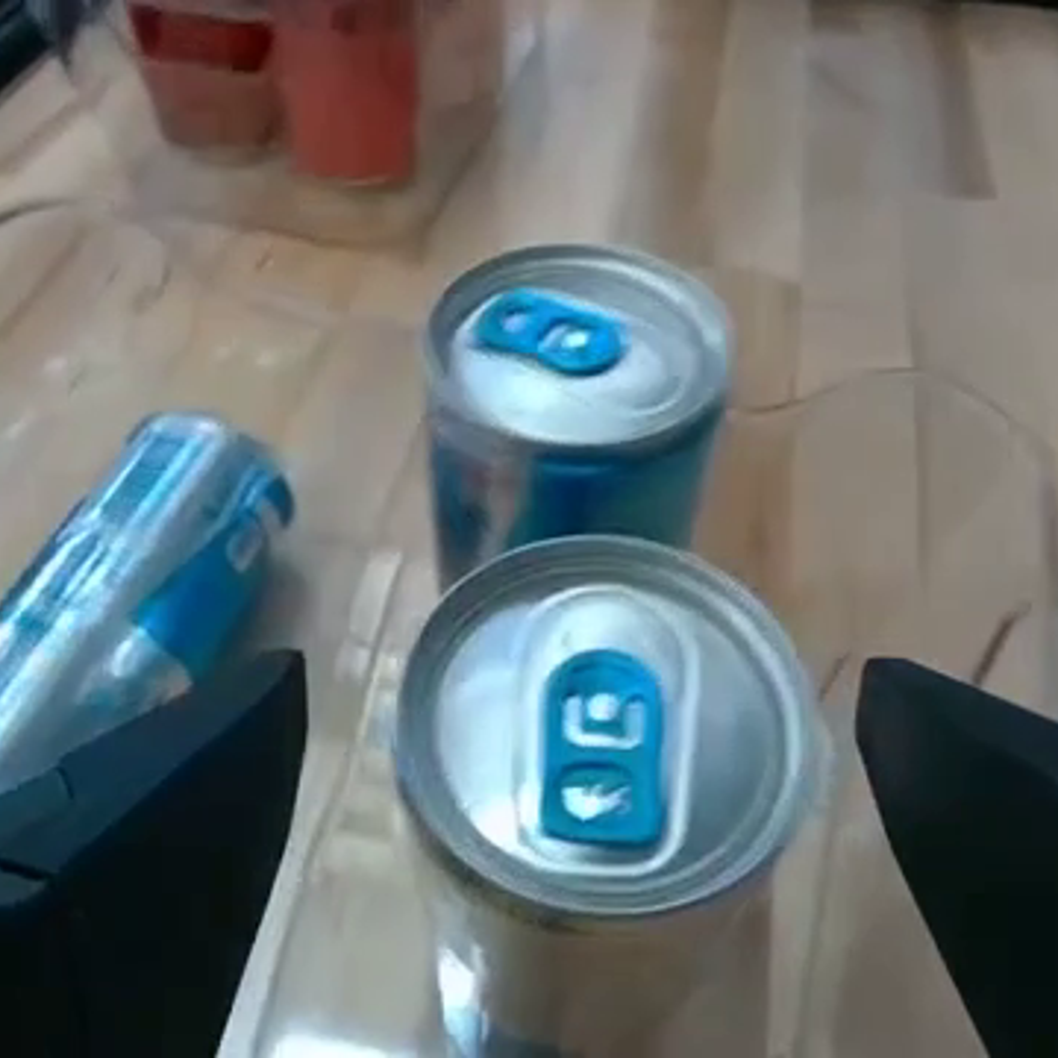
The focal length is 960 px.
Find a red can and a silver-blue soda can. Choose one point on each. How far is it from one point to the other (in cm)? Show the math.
Red can: at (357, 48), depth: about 36.0 cm
Silver-blue soda can: at (116, 618), depth: about 22.6 cm
Gap in the image plane: about 20.9 cm
Depth gap = 36.0 - 22.6 = 13.4 cm
Distance = sqrt(gap in the image plane^2 + depth gap^2) = sqrt(20.9^2 + 13.4^2) = 24.8 cm
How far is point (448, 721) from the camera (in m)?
0.119
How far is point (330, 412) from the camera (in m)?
0.343
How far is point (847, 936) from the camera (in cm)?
23.3
